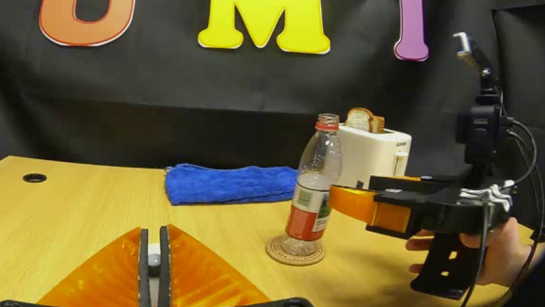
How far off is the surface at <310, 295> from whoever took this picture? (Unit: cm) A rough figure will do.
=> I'd say 32 centimeters.
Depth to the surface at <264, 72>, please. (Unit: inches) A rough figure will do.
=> 27 inches from the camera.
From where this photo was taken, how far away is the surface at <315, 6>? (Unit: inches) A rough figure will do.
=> Looks like 27 inches.
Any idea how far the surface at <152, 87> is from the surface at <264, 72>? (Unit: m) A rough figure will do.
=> Approximately 0.27 meters.
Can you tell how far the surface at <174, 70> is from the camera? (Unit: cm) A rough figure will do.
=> About 62 centimeters.
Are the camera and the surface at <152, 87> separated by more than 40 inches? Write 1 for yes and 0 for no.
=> 0
